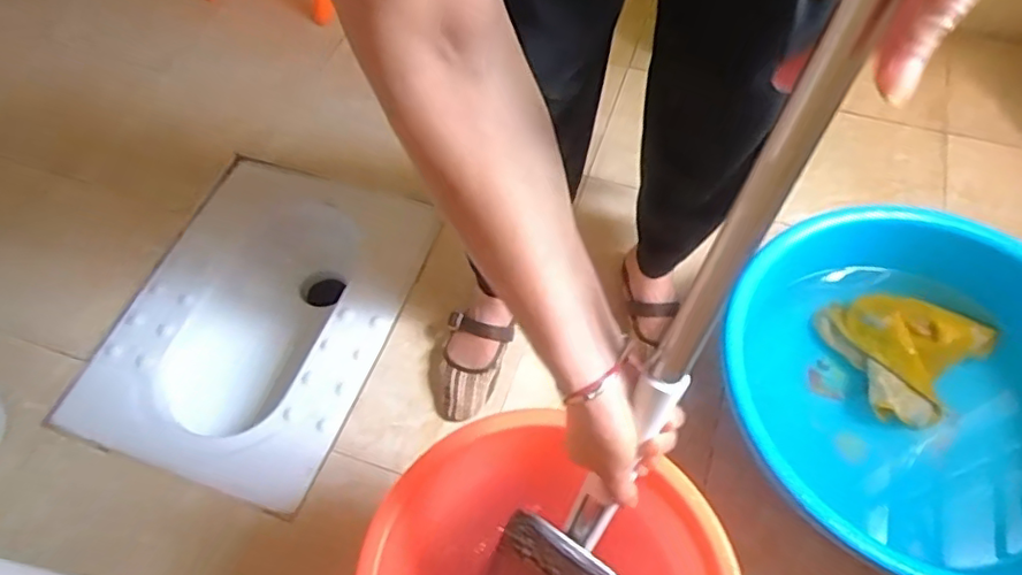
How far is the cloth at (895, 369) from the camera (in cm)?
91.9
